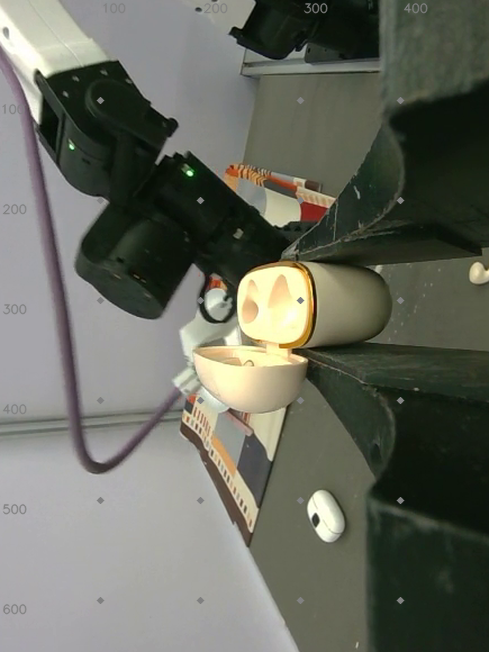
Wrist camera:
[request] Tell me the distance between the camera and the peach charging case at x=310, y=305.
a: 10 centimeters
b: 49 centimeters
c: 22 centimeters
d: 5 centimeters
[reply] a
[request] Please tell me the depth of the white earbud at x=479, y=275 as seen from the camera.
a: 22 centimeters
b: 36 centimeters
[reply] b
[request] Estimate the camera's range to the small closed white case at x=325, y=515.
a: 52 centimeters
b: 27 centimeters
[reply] a
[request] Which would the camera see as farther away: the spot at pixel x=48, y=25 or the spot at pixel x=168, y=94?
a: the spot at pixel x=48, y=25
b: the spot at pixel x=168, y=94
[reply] b
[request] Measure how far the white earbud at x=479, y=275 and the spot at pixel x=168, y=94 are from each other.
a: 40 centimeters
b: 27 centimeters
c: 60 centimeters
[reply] c
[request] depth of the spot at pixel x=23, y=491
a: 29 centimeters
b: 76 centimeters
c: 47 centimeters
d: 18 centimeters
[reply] b
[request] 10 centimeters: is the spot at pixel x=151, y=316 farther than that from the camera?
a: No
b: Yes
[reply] b
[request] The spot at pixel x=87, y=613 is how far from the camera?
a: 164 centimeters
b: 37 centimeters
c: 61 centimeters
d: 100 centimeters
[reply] c
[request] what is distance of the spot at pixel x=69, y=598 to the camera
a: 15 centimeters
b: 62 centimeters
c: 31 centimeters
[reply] b
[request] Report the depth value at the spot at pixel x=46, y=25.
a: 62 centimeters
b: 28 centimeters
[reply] b
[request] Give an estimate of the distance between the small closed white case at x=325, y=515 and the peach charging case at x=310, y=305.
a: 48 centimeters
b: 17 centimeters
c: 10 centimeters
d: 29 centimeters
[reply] a
